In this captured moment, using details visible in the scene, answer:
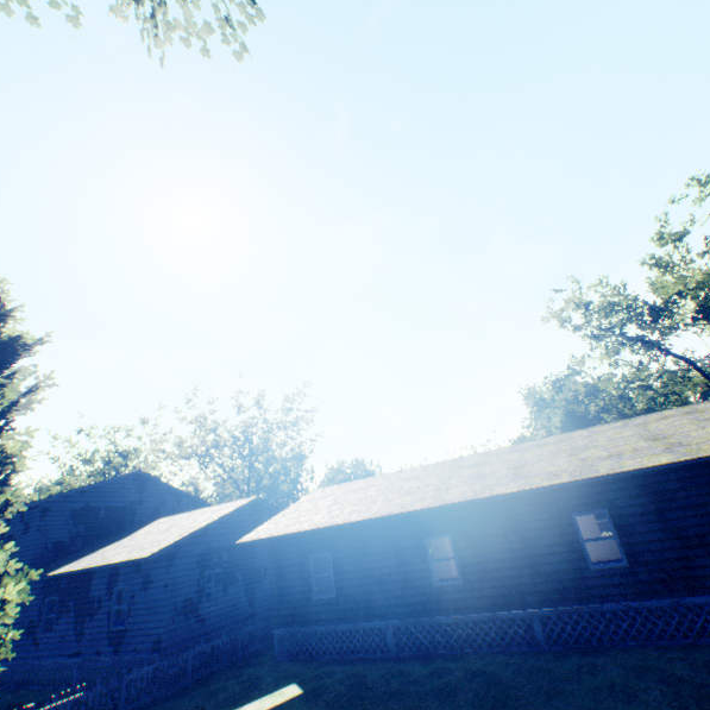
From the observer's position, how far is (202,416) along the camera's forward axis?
1753 inches

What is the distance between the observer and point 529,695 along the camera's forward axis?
8.73m

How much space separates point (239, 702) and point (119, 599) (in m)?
25.0

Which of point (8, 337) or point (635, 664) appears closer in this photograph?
point (635, 664)

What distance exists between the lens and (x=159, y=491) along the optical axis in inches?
1081

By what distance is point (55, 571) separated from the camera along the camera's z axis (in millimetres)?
17135

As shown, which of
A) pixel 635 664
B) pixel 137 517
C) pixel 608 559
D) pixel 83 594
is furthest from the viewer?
pixel 137 517

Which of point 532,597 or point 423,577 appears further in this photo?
point 423,577

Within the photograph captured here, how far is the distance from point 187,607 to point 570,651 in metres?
14.4

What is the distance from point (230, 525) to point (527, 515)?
14.3 meters

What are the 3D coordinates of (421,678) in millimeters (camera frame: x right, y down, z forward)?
(1936, 9343, 10782)

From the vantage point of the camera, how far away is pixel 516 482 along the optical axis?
12.5 meters

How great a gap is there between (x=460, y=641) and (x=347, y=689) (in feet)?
12.9

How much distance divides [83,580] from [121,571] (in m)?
2.64

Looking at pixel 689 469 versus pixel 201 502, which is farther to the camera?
pixel 201 502

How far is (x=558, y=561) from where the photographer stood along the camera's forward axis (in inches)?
462

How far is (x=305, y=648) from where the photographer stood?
14598 millimetres

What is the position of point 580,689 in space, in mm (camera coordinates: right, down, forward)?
(5242, 7758, 8582)

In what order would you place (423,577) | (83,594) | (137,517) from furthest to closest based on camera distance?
(137,517) → (83,594) → (423,577)

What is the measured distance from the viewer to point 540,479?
12025 millimetres

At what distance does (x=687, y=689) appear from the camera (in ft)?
25.6

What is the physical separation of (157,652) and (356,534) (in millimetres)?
8710

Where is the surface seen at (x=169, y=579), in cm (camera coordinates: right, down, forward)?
(-761, 930, 1571)
